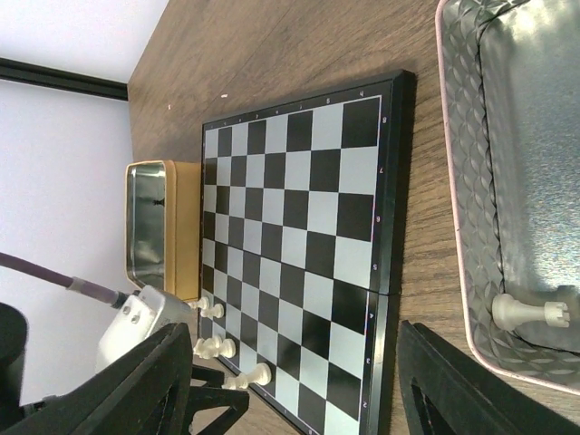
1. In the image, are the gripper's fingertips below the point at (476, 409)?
No.
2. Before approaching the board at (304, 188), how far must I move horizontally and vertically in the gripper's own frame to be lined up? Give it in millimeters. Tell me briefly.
Move the gripper 9 millimeters right and 28 millimeters down.
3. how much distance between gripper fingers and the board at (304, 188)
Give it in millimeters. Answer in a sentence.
The straight-line distance between the gripper tips and the board at (304, 188) is 199 millimeters.
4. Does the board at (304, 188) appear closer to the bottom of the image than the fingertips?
No.
